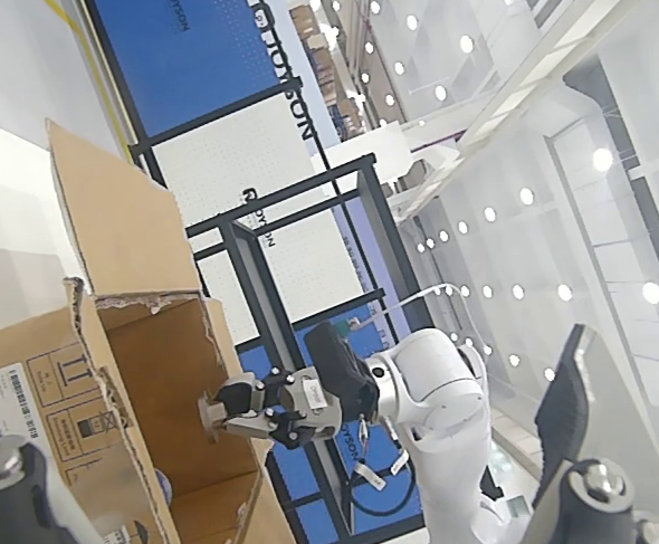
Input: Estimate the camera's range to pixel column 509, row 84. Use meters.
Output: Seen from the camera, pixel column 509, row 84 lies at a depth of 5.14 meters.
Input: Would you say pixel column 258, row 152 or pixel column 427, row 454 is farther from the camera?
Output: Comparing pixel column 427, row 454 and pixel column 258, row 152, the more distant object is pixel column 258, row 152.
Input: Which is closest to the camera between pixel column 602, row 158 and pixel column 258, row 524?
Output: Of pixel column 258, row 524 and pixel column 602, row 158, the one nearer the lens is pixel column 258, row 524.
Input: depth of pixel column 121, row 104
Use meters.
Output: Pixel column 121, row 104 lies at roughly 3.49 meters from the camera.
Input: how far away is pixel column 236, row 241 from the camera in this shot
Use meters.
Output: Pixel column 236, row 241 has a depth from the camera of 1.20 meters.
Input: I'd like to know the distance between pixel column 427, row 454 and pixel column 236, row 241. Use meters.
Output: Going straight from pixel column 427, row 454 to pixel column 236, row 241 covers 0.73 meters.
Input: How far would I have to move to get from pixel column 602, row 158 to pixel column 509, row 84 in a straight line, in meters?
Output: A string stretched from pixel column 602, row 158 to pixel column 509, row 84 would measure 1.15 meters.
